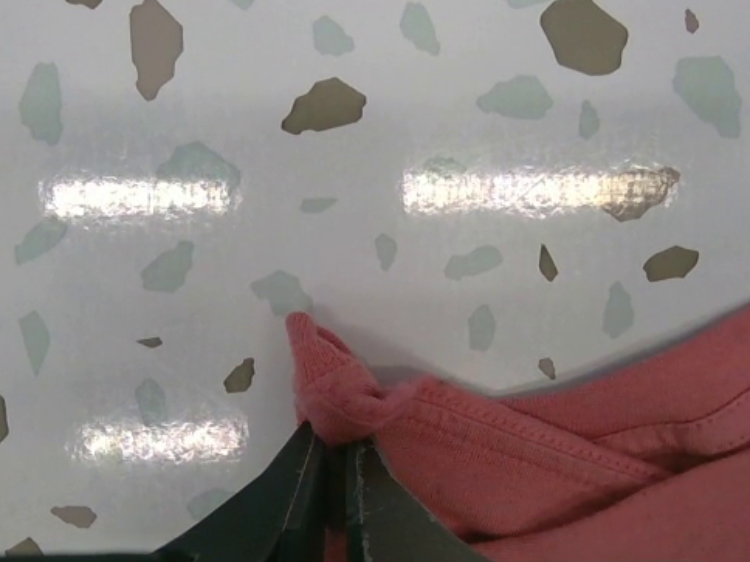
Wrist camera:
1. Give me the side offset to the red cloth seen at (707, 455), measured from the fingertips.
Looks like 3.7in right.
